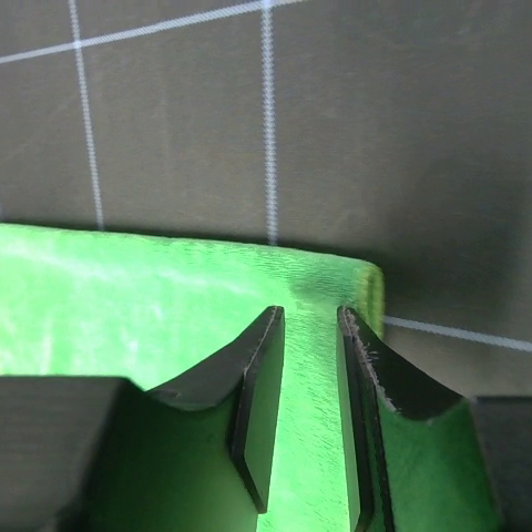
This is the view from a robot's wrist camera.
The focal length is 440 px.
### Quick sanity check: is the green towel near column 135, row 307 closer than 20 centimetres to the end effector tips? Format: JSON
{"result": true}

